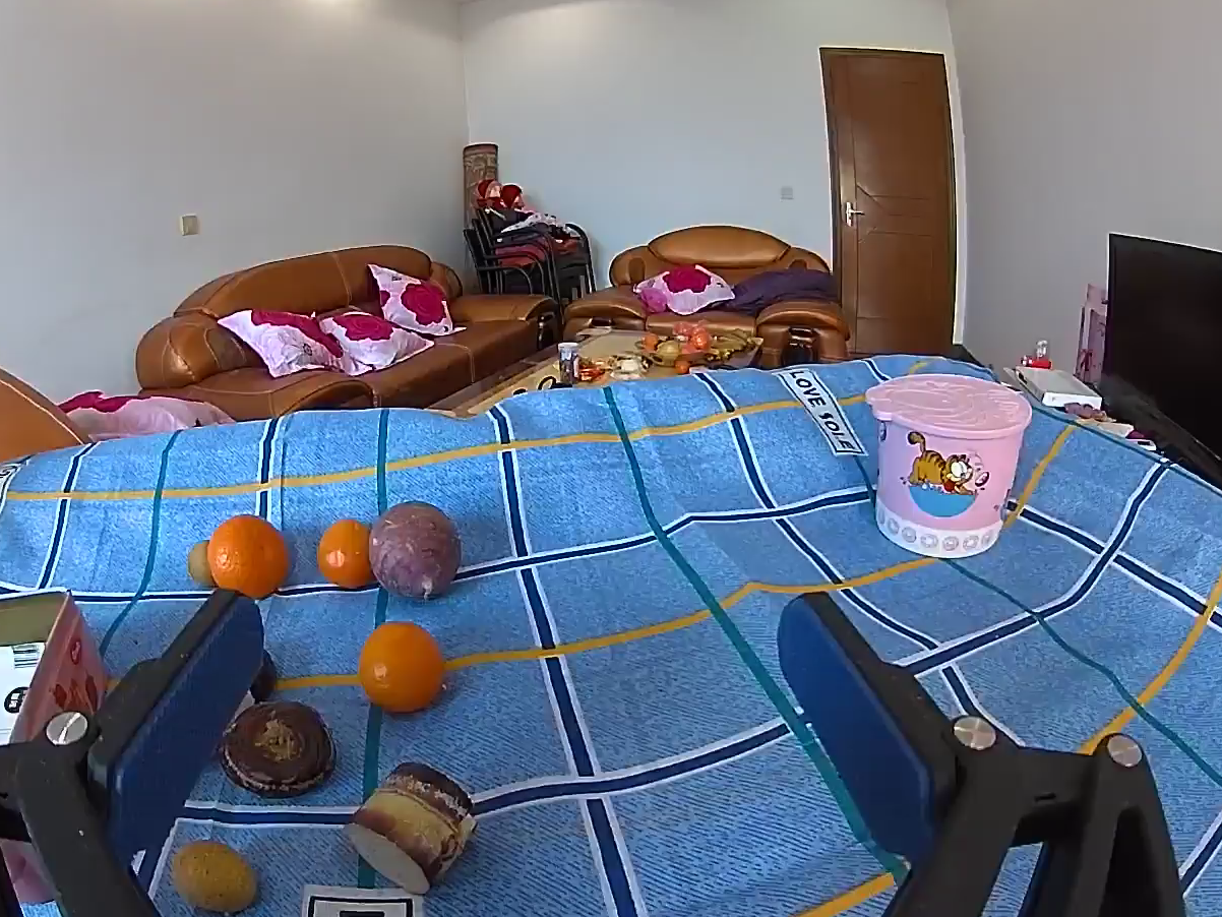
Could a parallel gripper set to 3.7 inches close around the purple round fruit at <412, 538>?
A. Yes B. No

A.

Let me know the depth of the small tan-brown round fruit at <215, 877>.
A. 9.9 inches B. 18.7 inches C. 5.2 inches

C.

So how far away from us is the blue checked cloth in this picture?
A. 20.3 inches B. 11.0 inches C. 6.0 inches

C.

